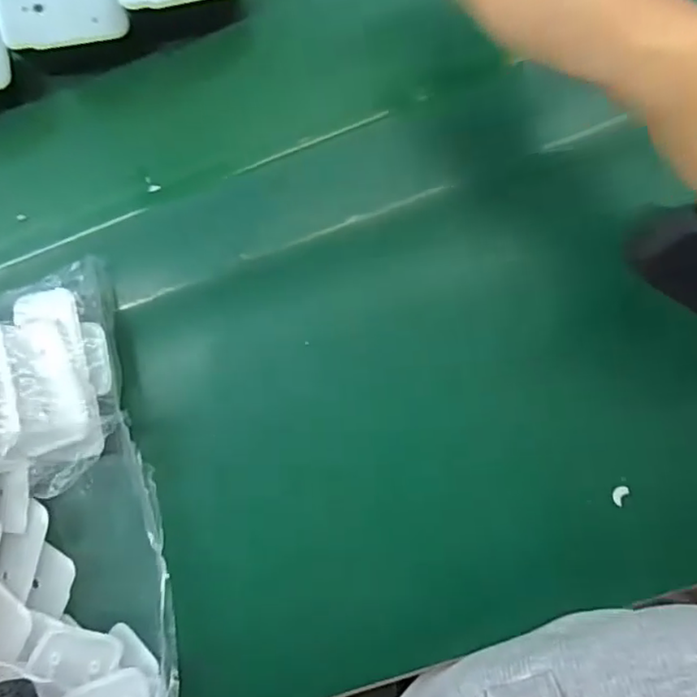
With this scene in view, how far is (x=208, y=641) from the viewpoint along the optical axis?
32.7cm

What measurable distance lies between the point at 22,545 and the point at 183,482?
0.10m

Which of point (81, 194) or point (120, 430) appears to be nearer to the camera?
point (120, 430)

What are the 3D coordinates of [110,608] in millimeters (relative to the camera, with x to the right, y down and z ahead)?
(-136, 148, 336)

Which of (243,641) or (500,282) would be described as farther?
(500,282)

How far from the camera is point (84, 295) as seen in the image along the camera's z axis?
0.33 meters

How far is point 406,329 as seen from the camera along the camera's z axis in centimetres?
38.0

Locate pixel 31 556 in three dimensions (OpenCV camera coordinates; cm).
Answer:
(-17.6, 11.5, 32.5)

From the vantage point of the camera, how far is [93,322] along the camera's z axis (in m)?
0.32

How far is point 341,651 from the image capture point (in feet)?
1.10

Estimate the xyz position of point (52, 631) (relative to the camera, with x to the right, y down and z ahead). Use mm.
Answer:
(-153, 146, 303)

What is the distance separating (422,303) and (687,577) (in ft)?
0.69

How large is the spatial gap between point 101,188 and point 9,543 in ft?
0.74

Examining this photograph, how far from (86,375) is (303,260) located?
0.463 feet

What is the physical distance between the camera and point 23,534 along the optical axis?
0.33m

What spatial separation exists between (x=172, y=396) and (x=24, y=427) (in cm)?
7.6

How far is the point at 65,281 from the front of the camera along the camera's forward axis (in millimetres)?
318

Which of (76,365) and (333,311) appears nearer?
(76,365)

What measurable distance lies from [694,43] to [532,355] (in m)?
0.20

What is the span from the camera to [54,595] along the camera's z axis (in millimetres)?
329

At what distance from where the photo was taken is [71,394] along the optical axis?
31.5cm
